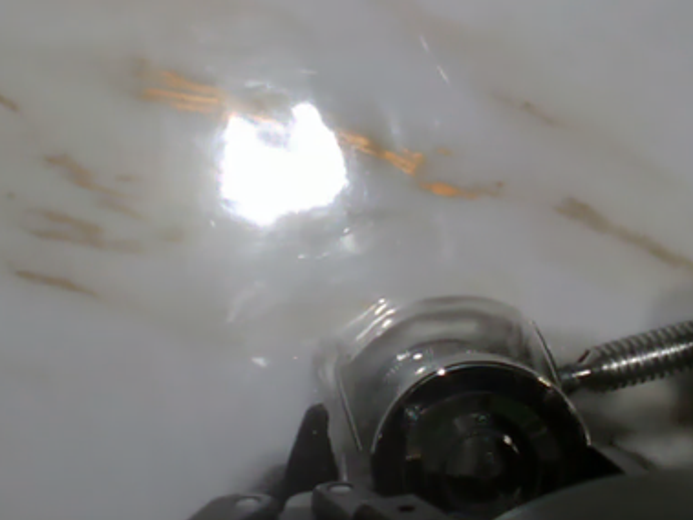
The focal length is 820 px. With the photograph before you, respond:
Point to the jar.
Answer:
(434, 346)

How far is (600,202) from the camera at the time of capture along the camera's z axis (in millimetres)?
281

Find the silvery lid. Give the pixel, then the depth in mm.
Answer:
[476, 433], 196 mm

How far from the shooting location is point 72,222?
27.7 centimetres

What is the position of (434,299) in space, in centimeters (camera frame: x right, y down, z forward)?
(3.0, 1.3, 27.9)

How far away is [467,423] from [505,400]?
0.01 meters

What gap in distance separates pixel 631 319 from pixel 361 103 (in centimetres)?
11.7

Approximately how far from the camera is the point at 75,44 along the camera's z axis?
10.96 inches

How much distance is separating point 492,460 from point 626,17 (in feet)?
0.55

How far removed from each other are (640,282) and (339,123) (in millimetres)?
115

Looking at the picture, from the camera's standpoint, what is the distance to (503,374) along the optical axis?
7.71 inches

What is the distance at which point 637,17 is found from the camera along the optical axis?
11.09 inches

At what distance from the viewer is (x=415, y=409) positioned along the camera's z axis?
196mm

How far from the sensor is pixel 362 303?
0.915 feet

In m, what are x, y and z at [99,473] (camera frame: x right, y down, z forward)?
(-0.083, 0.071, 0.276)

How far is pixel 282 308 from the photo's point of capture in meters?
0.28
